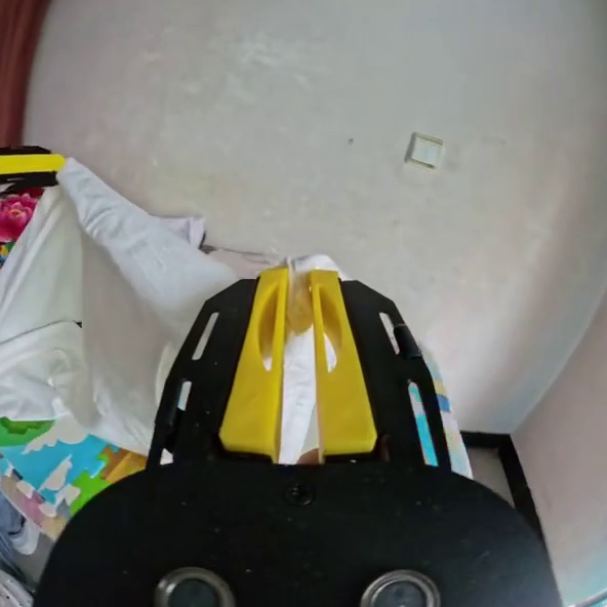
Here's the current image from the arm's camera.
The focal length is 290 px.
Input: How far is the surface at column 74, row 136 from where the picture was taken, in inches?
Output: 43.6 in
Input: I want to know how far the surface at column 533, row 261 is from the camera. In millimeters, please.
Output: 1168 mm
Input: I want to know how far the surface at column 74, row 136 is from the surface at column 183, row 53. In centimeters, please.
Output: 77.7 cm
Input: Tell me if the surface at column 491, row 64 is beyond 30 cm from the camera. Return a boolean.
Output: true
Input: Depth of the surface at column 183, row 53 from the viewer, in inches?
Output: 35.7 in
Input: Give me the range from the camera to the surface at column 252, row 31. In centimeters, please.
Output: 85.1 cm
